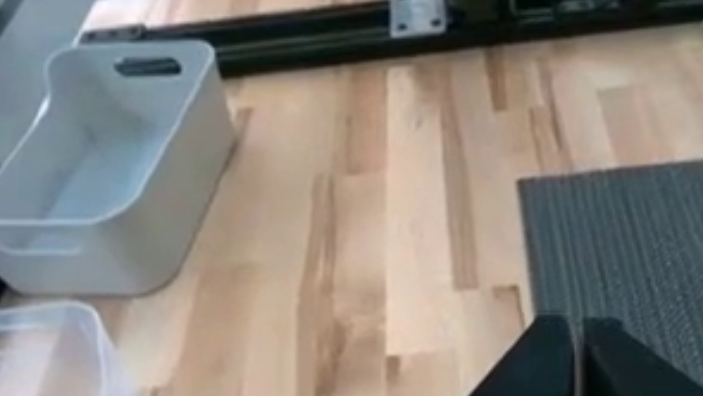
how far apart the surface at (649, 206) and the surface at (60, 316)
Just about 37.9 cm.
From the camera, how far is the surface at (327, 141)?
Roughly 64.4 cm.
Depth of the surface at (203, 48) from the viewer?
Roughly 62.6 cm.
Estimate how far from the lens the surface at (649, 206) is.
Roughly 52.0 cm.
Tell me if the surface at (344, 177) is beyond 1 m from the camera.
No
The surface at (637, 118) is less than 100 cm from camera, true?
Yes
